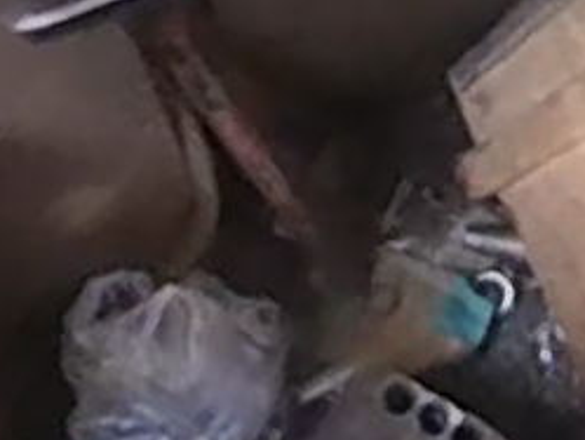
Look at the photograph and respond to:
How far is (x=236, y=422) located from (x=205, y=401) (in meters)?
0.035

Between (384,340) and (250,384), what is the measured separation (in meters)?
0.145

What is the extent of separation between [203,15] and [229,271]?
17.48 inches

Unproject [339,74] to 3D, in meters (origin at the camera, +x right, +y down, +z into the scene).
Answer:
(0.044, -0.135, 1.399)

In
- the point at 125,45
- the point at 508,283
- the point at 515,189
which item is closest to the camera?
the point at 125,45

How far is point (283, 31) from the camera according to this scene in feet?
4.356

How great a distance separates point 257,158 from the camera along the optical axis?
1.236 meters

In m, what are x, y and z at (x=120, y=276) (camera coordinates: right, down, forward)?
(-0.150, 0.049, 1.347)

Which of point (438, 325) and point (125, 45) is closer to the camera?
point (125, 45)

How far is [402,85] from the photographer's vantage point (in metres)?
1.446

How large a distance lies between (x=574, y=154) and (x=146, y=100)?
346 mm

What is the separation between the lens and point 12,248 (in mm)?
1302

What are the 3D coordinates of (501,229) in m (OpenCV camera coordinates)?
(0.203, 0.009, 1.460)

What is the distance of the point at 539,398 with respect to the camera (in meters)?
1.413

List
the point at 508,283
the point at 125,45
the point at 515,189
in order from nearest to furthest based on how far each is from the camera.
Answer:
the point at 125,45
the point at 515,189
the point at 508,283

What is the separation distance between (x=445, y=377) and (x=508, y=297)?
9.9 cm

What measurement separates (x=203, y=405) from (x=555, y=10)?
0.519m

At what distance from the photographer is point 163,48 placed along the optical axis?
1.038 m

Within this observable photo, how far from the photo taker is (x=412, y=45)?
1.414 metres

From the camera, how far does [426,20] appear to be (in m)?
1.389

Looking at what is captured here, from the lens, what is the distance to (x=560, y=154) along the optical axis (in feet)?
4.004

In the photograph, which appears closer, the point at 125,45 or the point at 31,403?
the point at 125,45
